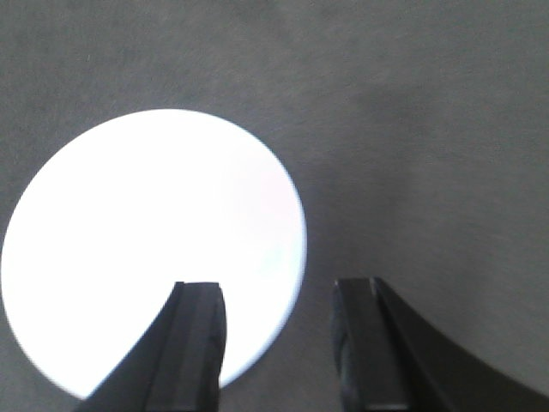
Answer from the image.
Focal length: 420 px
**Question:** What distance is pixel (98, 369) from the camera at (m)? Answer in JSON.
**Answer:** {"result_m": 0.249}

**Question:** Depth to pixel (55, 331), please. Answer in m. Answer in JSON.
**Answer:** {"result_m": 0.259}

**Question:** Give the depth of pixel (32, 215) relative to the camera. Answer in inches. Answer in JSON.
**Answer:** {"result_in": 11.4}

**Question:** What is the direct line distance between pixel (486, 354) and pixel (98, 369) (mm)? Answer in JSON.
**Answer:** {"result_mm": 234}

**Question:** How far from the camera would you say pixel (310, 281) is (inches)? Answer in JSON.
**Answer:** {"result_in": 11.1}

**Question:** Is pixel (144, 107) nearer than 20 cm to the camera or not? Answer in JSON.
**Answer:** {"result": false}

